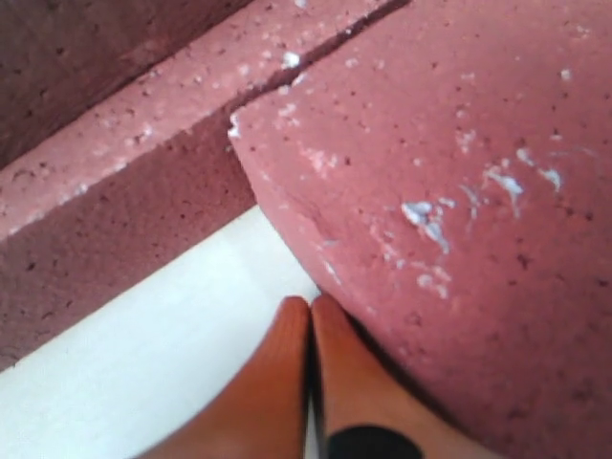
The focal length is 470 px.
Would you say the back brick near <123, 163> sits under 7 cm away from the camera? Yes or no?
No

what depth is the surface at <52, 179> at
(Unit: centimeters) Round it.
Approximately 10 cm

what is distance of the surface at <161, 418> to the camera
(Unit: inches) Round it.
Approximately 5 in

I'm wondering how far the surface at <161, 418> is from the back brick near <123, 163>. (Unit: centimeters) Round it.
Approximately 7 cm

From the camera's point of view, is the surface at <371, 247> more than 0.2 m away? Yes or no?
No

